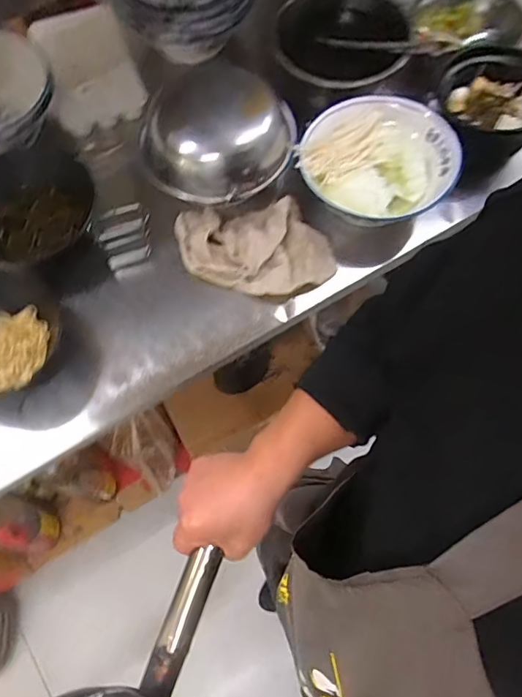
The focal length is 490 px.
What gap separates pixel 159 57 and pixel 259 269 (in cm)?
42.5

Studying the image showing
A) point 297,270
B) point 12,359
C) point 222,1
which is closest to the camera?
point 12,359

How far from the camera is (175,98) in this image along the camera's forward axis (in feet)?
2.85

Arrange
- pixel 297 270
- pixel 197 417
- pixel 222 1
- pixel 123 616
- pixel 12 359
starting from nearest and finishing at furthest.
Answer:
pixel 12 359
pixel 297 270
pixel 222 1
pixel 197 417
pixel 123 616

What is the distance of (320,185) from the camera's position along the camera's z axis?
29.24 inches

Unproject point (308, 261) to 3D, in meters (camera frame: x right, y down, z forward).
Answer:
(0.064, -0.108, 0.735)

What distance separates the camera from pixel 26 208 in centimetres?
72.6

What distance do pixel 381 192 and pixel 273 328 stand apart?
0.817 feet

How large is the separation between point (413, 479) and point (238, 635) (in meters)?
1.71

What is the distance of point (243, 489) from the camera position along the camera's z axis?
40.4 centimetres

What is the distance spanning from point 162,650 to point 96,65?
879 mm

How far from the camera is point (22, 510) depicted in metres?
1.03

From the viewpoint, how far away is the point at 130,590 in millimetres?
1238

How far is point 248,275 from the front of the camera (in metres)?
0.72

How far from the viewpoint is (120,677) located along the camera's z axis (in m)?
1.12

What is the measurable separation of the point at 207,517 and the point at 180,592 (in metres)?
0.09

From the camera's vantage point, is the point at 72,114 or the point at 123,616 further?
the point at 123,616

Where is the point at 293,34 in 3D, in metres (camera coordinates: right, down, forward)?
(0.045, -0.469, 0.872)

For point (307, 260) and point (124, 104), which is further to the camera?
point (124, 104)

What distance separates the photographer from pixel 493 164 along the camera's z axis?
2.743 feet

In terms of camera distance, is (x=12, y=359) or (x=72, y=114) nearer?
(x=12, y=359)

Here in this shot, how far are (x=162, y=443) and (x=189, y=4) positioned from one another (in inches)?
32.11

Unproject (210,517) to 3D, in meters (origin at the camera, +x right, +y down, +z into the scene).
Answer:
(-0.046, 0.153, 0.402)
